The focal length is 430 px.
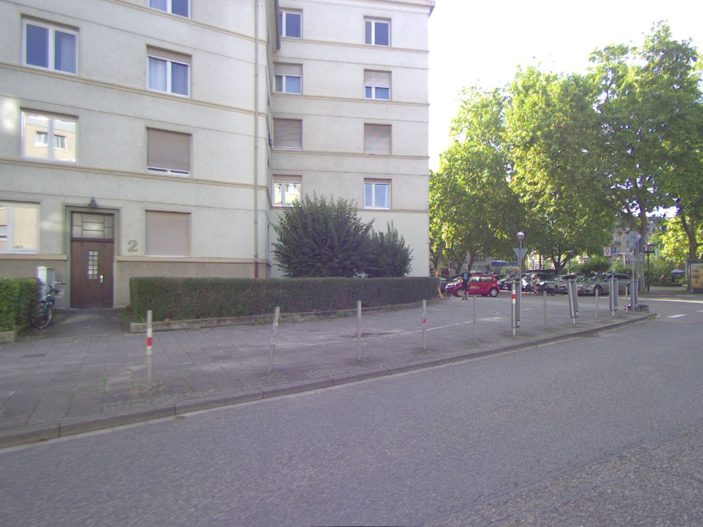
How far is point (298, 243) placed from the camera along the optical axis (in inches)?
603

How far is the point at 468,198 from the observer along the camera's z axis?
42119mm

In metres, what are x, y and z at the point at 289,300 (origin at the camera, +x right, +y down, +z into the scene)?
(-1.75, 1.01, 12.30)

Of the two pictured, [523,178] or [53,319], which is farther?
[523,178]

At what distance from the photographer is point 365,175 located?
24606 millimetres

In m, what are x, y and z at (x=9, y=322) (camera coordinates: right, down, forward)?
(-6.80, 1.13, 8.83)

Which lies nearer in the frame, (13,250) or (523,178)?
(13,250)

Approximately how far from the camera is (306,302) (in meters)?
12.7

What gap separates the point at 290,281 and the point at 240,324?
2.22 m

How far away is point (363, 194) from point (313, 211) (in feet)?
33.7

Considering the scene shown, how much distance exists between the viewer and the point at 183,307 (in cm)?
1051

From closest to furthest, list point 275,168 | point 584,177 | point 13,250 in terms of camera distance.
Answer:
point 13,250 < point 275,168 < point 584,177

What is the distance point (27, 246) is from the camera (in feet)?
48.8

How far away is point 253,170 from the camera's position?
1829 cm

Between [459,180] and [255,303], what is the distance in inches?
1507

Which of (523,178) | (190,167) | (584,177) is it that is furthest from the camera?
(523,178)

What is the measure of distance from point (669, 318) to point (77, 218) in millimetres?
19807

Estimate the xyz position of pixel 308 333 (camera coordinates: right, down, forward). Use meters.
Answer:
(-0.92, 1.45, 9.31)

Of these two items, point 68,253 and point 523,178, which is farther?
point 523,178

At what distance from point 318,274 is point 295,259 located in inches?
100

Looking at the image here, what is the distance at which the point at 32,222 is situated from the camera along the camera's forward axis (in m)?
15.0

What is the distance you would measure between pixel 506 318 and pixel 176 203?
12664mm

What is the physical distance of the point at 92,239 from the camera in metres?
15.9
